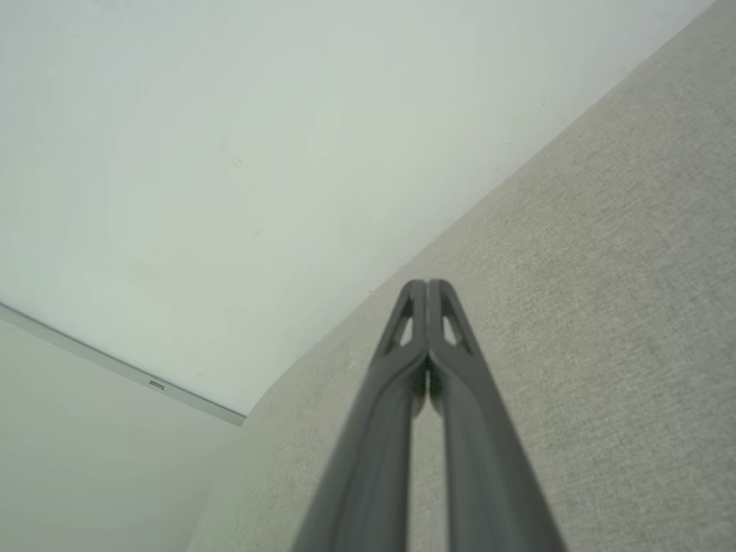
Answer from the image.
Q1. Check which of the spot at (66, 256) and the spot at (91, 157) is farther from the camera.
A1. spot at (66, 256)

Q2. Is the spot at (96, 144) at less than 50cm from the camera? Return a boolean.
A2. False

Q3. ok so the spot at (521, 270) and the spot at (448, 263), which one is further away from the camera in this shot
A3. spot at (448, 263)

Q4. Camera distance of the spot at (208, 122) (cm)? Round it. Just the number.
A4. 65

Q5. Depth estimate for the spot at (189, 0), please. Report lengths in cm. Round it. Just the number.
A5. 55

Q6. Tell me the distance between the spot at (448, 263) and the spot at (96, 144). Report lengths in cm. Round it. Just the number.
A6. 63

